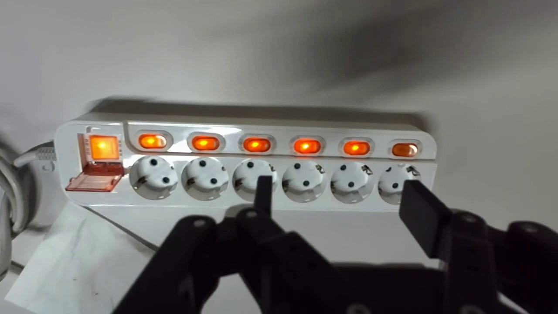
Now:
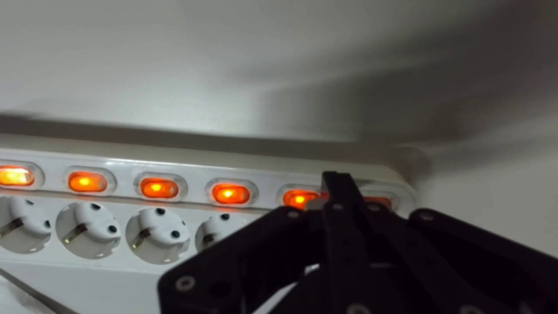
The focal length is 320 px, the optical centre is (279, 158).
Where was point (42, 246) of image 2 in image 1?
[168, 194]
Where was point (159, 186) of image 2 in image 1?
[257, 143]
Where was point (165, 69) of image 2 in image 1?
[253, 60]
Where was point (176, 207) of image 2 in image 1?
[269, 158]
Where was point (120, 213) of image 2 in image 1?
[228, 164]
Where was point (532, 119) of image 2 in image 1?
[509, 84]
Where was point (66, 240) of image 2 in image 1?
[186, 188]
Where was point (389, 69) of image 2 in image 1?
[411, 52]
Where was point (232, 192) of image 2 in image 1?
[308, 144]
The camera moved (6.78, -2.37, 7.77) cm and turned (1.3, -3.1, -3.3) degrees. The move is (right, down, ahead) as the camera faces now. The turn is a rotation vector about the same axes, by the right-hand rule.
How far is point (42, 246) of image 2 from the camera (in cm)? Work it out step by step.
Same point in image 1: (168, 194)
Lens distortion: small
Corrected for the turn = (168, 194) rotated by (-1.3, 3.1, 3.3) degrees = (185, 195)
Parallax in x = 185 − 42 = 143 px
Pixels from centre = 185 − 279 = -94 px
Depth = (focal length × move right − pixels from centre × move ahead) ÷ parallax = (320 × 6.78 − (-94) × 7.77) ÷ 143 = (2169.6 − (-730.38)) ÷ 143 = 2899.98 ÷ 143 = 20.3 cm
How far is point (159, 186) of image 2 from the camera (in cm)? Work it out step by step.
Same point in image 1: (257, 143)
Lens distortion: small
Corrected for the turn = (257, 143) rotated by (-1.3, 3.1, 3.3) degrees = (275, 150)
Parallax in x = 275 − 159 = 116 px
Pixels from centre = 275 − 279 = -4 px
Depth = (focal length × move right − pixels from centre × move ahead) ÷ parallax = (320 × 6.78 − (-4) × 7.77) ÷ 116 = (2169.6 − (-31.08)) ÷ 116 = 2200.68 ÷ 116 = 19.0 cm
